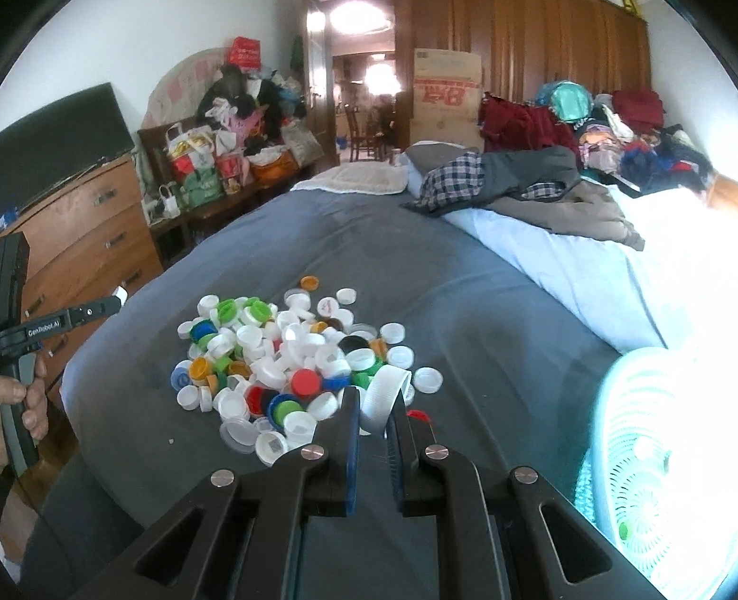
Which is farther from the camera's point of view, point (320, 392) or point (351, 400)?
point (320, 392)

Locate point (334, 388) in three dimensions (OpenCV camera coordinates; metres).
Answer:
(-0.035, 0.089, 0.285)

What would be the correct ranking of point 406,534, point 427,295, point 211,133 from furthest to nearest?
point 211,133, point 427,295, point 406,534

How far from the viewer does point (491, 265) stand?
580mm

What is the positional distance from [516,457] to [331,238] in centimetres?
55.9

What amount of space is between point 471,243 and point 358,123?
13.222ft

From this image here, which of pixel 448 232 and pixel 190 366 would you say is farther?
pixel 448 232

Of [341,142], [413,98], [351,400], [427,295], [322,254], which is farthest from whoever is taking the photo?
[341,142]

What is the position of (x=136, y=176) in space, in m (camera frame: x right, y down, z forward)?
(-0.924, -0.517, 0.813)

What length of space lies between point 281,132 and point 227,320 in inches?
70.82

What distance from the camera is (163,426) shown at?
25.4 centimetres

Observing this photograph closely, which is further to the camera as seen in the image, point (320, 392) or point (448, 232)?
point (448, 232)

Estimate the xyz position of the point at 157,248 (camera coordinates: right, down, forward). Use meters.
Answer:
(-0.947, -0.248, 1.051)

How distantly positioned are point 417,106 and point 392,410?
180.8 cm

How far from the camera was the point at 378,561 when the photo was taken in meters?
0.17

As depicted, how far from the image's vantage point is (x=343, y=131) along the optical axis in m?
3.79

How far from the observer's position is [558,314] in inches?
17.96

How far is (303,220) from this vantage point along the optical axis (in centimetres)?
74.5

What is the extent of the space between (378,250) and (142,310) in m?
0.50

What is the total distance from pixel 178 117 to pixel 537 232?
180.0 centimetres

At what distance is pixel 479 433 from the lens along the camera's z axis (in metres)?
0.28

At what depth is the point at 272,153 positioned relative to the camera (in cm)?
152.9

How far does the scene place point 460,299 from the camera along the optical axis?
0.48m
